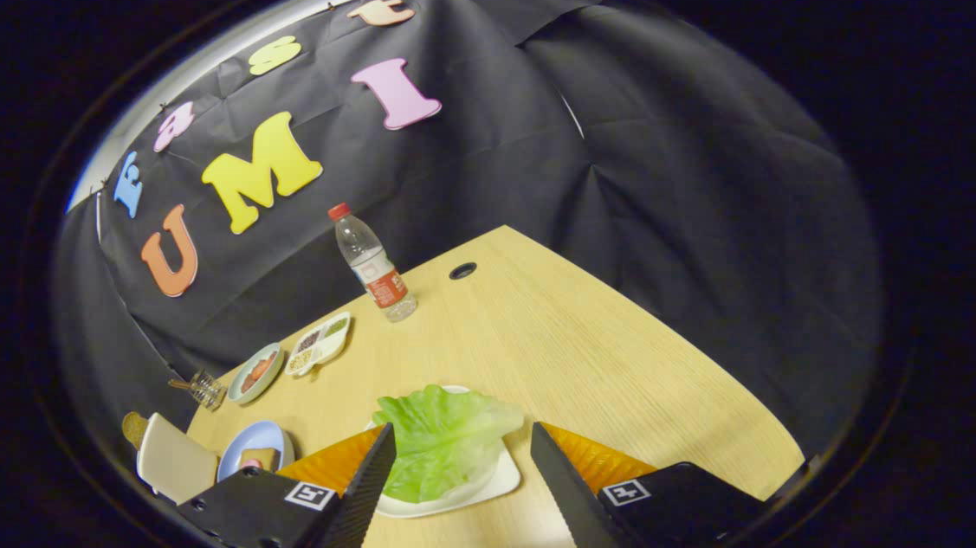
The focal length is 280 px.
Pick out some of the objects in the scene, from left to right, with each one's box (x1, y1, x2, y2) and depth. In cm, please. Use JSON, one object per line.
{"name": "white divided tray", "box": [286, 312, 352, 377], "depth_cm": 46.5}
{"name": "plastic water bottle", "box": [328, 203, 417, 322], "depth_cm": 39.9}
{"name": "green lettuce leaf", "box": [372, 385, 524, 503], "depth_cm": 19.4}
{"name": "white divided tray", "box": [376, 385, 521, 519], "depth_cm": 15.9}

